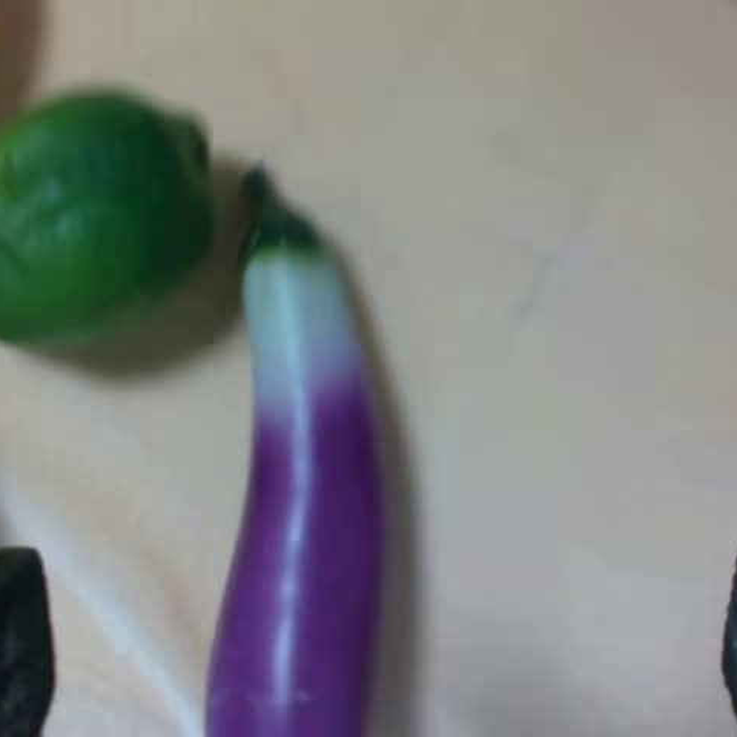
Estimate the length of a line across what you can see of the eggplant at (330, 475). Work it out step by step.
Physical size ≈ 3.7 cm
Opposite edges: (250, 469), (381, 480)
Apparent size = √((381 - 250)² + (480 - 469)²) = 131 px
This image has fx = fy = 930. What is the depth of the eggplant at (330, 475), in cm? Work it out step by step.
Distance from the camera = focal length × physical size / apparent size = 930 × 3.7 / 131 = 26.3 cm
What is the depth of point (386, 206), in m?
0.296
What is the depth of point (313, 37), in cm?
29.5
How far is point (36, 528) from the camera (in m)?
0.295
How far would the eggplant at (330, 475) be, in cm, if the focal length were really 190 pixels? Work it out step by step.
Distance from the camera = focal length × physical size / apparent size = 190 × 3.7 / 131 = 5.4 cm
